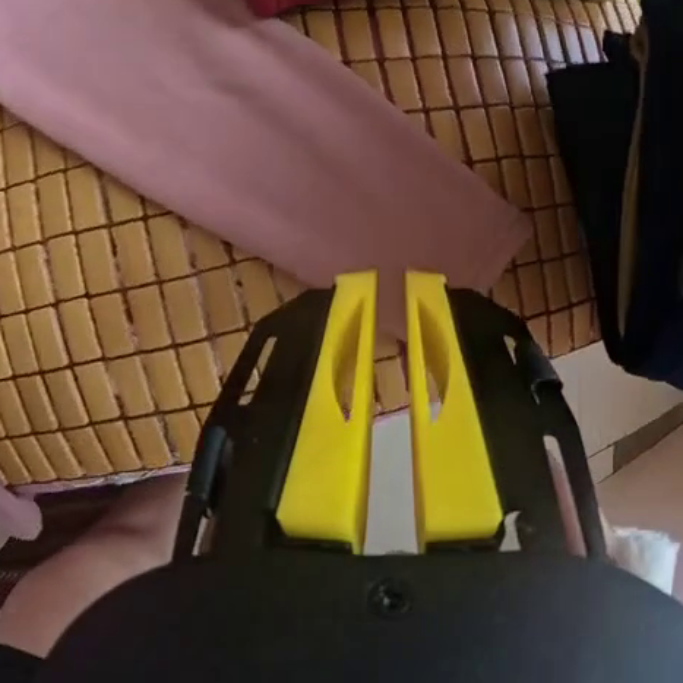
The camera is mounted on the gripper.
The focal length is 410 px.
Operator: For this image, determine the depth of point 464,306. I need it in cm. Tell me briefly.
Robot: Estimated at 9.8 cm.
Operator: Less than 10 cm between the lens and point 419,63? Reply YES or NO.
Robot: NO
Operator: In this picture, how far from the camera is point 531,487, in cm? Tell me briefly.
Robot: Depth: 6.4 cm.
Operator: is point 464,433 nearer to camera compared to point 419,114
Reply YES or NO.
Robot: YES
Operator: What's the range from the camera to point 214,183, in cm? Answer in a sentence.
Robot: I'd say 22.5 cm.
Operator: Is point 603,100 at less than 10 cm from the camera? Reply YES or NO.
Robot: NO
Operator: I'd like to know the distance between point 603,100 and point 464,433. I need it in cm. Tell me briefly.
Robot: 25.5 cm
